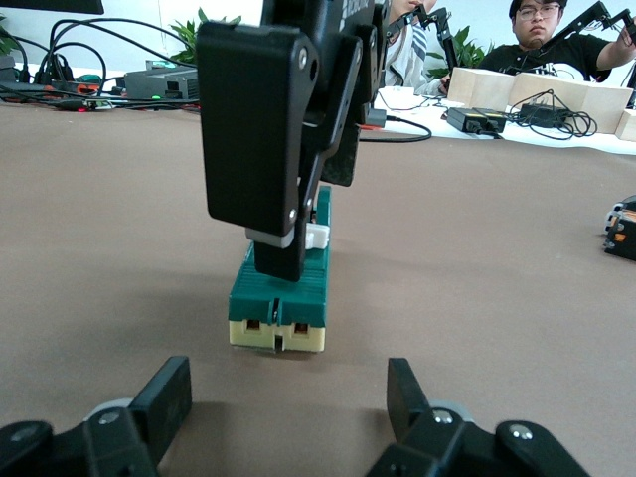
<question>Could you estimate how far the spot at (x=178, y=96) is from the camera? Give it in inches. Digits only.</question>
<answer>27.1</answer>
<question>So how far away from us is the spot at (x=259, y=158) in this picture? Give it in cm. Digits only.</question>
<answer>12.2</answer>
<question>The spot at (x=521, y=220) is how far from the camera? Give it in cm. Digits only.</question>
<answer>33.9</answer>
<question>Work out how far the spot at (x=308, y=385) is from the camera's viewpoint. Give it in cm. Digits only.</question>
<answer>16.2</answer>
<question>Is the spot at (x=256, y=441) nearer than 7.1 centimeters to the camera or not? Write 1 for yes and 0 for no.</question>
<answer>0</answer>
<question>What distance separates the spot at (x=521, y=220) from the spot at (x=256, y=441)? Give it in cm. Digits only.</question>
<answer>29.8</answer>
